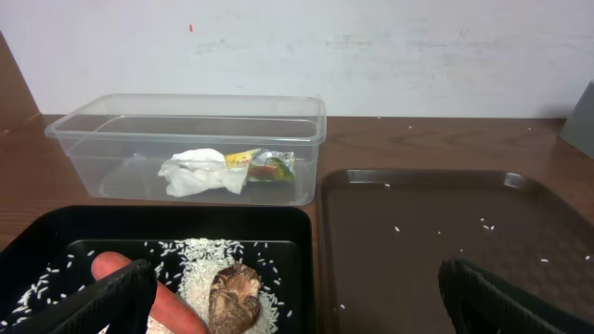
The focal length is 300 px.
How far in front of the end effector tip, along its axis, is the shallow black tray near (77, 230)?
18.4 centimetres.
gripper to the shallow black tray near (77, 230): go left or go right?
Left.
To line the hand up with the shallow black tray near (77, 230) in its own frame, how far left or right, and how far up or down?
23.5 centimetres to the left / 12.7 centimetres down.
